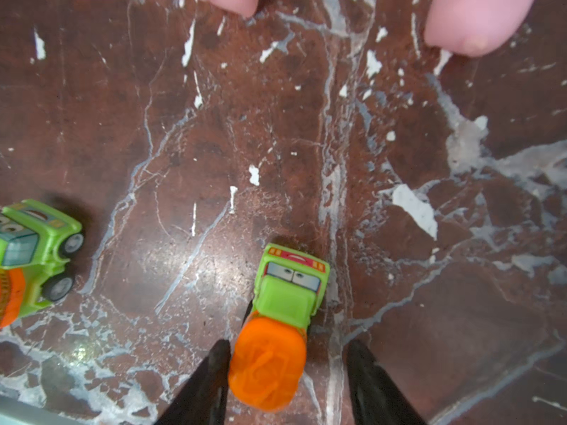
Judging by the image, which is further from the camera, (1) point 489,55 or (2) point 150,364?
(2) point 150,364

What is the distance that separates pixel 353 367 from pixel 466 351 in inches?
2.60

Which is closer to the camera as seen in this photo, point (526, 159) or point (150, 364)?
point (526, 159)

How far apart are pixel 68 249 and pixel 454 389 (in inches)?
7.71

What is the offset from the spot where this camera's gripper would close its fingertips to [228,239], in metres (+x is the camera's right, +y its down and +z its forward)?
(-0.026, -0.039, 0.022)

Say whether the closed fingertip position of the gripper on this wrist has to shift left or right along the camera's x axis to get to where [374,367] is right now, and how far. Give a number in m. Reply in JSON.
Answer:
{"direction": "right", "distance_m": 0.029}

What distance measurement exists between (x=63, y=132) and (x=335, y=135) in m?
0.132

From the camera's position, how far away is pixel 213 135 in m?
0.112

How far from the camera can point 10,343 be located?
0.135 m

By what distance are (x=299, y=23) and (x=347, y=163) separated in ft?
0.197

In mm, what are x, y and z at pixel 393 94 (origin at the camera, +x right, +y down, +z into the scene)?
(47, -47, 103)

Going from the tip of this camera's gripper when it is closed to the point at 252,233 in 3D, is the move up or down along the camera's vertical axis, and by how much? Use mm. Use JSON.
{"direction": "up", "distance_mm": 41}

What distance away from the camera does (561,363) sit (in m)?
0.106

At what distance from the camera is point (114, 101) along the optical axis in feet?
0.378

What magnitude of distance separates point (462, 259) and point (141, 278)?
6.07 inches

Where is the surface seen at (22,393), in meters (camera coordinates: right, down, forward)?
(-0.149, 0.097, 0.137)

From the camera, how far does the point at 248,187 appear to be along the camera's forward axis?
0.113 m

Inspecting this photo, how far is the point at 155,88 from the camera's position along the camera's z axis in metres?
0.113

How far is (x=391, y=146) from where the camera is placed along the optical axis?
10.5cm

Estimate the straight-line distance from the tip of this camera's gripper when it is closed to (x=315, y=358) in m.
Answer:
0.033

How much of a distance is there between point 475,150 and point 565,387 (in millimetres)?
110

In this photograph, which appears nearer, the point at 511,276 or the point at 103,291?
the point at 511,276

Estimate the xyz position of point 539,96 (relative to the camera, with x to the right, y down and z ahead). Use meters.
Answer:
(0.105, -0.044, 0.097)

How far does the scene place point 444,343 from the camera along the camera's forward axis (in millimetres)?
111

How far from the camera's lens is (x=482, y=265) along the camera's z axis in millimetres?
106
